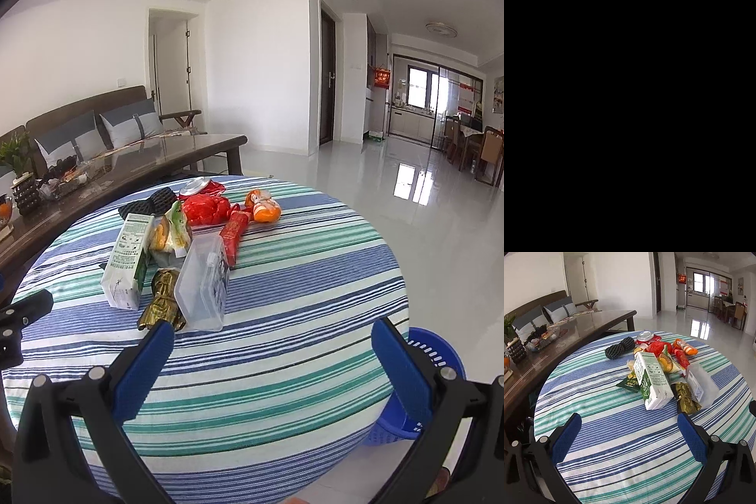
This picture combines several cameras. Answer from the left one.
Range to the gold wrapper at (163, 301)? 23 cm.
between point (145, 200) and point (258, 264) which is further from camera Point (145, 200).
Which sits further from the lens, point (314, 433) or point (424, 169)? Point (424, 169).
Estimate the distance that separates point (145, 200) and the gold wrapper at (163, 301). 27 cm.
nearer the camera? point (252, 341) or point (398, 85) Point (252, 341).
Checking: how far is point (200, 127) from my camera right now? 297 cm.
